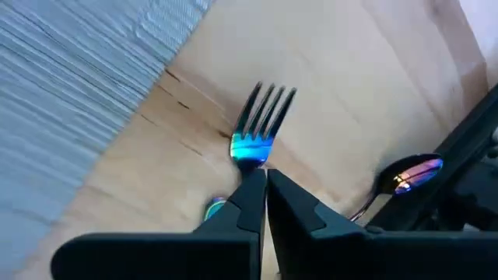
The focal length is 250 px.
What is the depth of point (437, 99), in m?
0.18
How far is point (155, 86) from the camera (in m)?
0.12
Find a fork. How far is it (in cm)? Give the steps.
Location: (253, 136)
Endpoints: (238, 119), (275, 135)
Size in pixels = √((275 - 238)² + (135 - 119)²) = 40 px
Real size ≈ 2.3 cm
Distance = focal length × real size / size in pixels = 250 × 2.3 / 40 = 14.4 cm
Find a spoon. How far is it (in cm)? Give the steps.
Location: (405, 175)
Endpoints: (385, 168), (399, 195)
Size in pixels = √((399 - 385)² + (195 - 168)²) = 30 px
Real size ≈ 2.1 cm
Distance = focal length × real size / size in pixels = 250 × 2.1 / 30 = 17.5 cm
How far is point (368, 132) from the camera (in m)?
0.17
